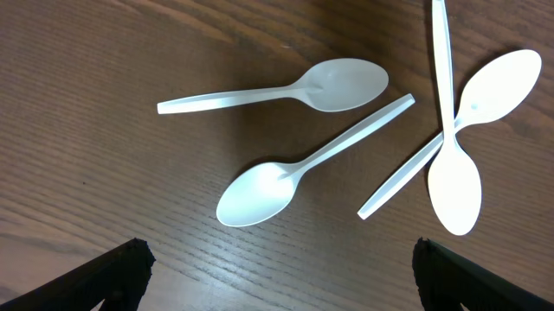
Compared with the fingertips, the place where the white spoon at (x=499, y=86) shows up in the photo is higher.
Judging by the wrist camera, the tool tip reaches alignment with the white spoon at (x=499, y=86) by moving up.
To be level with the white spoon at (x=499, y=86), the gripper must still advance 5 inches.
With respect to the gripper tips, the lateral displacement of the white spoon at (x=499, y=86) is 6 inches right.
